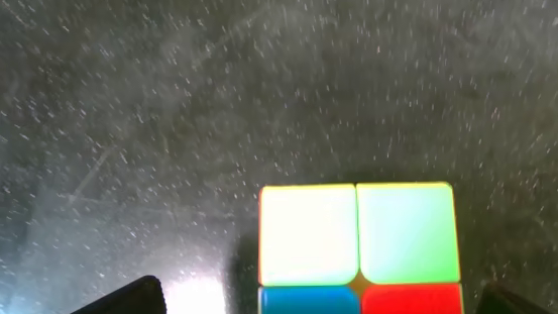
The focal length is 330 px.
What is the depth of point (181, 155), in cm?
14.0
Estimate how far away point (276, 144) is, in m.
0.14
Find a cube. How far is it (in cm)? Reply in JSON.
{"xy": [407, 213], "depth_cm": 8.3}
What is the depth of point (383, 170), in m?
0.14
